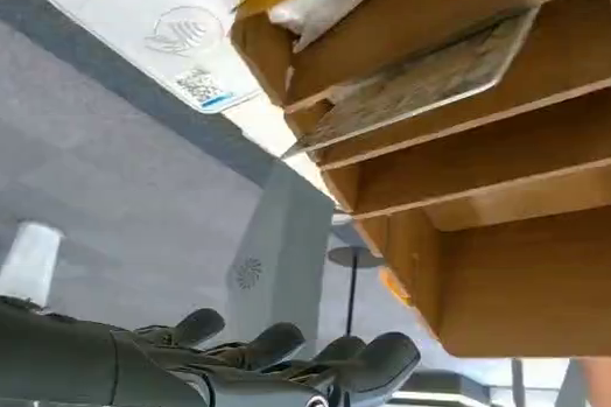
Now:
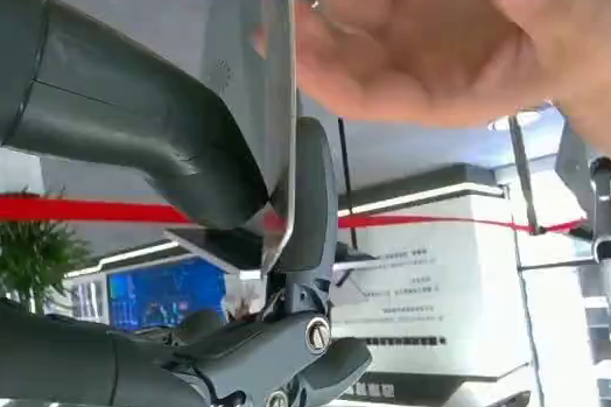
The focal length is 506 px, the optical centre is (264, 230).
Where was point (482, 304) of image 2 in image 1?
out of view
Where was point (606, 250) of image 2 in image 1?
out of view
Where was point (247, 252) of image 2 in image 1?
out of view
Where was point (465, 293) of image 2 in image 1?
out of view
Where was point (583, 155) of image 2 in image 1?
out of view
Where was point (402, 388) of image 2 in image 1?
out of view
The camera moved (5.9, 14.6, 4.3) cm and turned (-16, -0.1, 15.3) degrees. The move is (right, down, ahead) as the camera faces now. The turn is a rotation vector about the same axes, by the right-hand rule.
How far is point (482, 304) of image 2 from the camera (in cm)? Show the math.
Same point in image 1: out of view, so can't triangulate
Depth by eye ≈ 500.2 cm
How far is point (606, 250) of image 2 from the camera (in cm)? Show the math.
Same point in image 1: out of view, so can't triangulate
Depth by eye ≈ 165.2 cm
